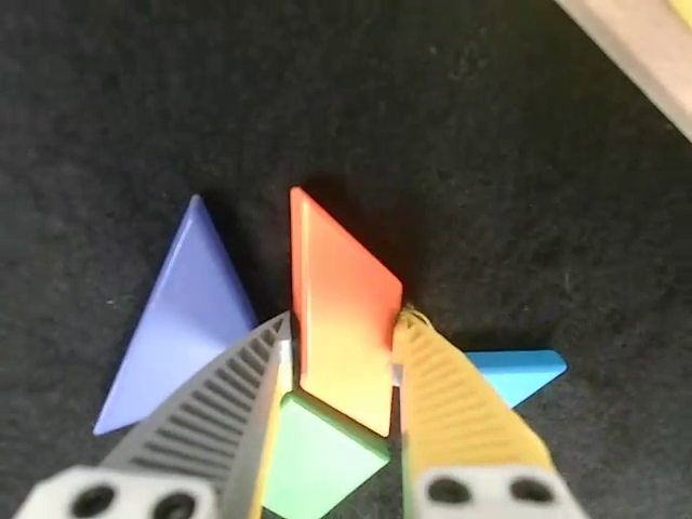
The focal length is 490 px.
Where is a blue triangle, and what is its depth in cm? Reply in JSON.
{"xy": [198, 313], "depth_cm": 11.2}
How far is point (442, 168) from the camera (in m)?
0.105
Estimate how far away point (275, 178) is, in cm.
10.3
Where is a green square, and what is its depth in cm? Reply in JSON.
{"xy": [325, 456], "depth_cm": 12.9}
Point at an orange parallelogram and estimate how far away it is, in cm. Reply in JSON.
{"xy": [347, 296], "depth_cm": 11.2}
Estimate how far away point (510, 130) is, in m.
0.103
